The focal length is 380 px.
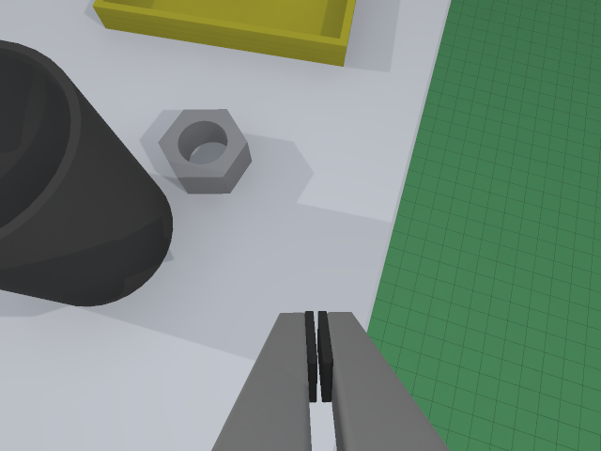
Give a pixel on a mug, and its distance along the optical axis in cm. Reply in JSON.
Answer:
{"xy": [87, 200], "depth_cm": 12.0}

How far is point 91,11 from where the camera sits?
0.242 m

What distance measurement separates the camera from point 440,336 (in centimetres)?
76.0

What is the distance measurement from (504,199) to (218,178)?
839mm

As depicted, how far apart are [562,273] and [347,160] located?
31.72 inches

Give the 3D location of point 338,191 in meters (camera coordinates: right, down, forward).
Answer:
(0.020, -0.018, 0.203)

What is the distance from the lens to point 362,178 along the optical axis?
0.206m

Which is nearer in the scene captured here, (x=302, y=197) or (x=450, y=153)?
(x=302, y=197)

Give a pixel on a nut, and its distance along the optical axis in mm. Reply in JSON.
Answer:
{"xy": [200, 133], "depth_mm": 202}

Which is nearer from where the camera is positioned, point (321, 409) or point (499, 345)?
point (321, 409)

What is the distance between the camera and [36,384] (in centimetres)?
17.1

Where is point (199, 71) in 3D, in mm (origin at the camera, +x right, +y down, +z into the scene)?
(-60, -92, 228)

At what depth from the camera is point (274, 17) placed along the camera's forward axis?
0.238m

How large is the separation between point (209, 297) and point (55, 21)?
205 millimetres

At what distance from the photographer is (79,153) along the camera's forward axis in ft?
0.367

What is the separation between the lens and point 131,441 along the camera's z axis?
6.48 inches

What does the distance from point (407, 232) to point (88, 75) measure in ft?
2.330

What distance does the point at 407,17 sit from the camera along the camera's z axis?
242 millimetres

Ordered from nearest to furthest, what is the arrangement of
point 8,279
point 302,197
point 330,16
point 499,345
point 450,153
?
point 8,279 → point 302,197 → point 330,16 → point 499,345 → point 450,153
